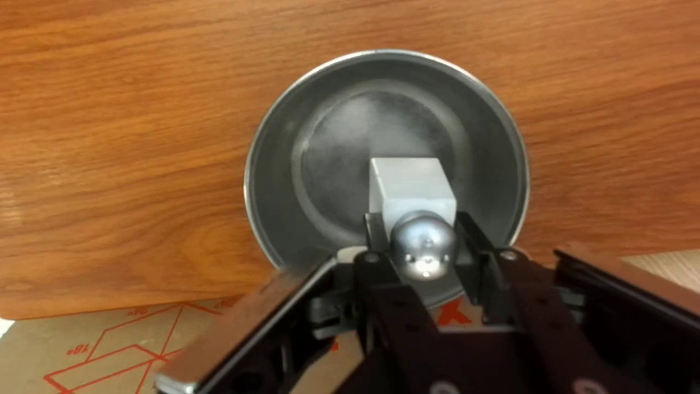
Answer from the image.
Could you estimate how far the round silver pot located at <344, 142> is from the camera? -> roughly 8.3 inches
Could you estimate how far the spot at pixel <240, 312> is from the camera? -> roughly 3.9 inches
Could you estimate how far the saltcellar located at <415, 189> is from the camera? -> roughly 6.6 inches
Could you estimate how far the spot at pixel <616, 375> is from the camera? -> roughly 2.9 inches
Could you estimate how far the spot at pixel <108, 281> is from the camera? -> roughly 9.8 inches
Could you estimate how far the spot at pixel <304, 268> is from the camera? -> roughly 4.6 inches
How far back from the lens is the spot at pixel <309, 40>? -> roughly 7.7 inches
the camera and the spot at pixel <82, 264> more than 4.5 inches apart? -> yes
